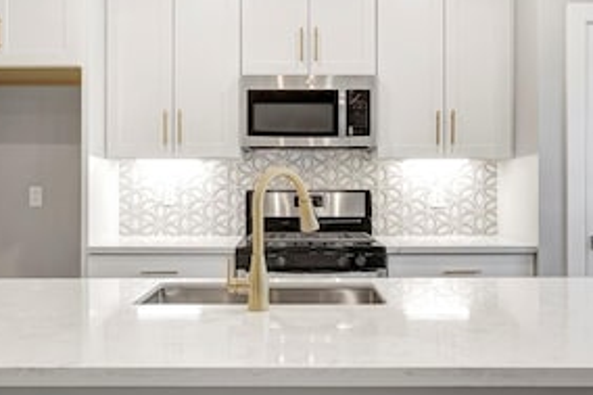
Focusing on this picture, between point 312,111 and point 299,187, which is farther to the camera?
point 312,111

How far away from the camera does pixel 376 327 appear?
169cm

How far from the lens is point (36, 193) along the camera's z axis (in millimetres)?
4356

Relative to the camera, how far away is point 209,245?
3.85 meters

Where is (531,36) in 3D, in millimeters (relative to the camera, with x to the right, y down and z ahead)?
(1207, -828, 3711)

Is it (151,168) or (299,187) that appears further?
(151,168)

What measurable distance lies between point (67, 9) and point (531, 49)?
2393 millimetres

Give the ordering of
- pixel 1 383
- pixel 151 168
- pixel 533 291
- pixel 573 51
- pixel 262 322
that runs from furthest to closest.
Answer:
1. pixel 151 168
2. pixel 573 51
3. pixel 533 291
4. pixel 262 322
5. pixel 1 383

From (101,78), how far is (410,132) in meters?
1.72

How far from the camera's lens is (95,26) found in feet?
12.7

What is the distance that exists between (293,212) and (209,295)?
6.50 feet

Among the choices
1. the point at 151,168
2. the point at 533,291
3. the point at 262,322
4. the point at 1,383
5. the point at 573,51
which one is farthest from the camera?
the point at 151,168

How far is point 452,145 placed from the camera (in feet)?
13.2

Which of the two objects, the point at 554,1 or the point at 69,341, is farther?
the point at 554,1

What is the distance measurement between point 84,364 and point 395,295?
104cm

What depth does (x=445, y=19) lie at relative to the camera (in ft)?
13.1

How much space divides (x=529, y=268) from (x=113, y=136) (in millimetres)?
2308

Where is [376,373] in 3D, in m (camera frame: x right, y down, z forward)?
(0.14, 0.31, 1.33)

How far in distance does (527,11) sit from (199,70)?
178 centimetres

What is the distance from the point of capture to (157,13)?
13.1 ft

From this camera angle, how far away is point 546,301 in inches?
79.0

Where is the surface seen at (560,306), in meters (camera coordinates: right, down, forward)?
(0.70, 0.28, 1.95)

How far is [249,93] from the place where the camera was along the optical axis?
13.1 ft
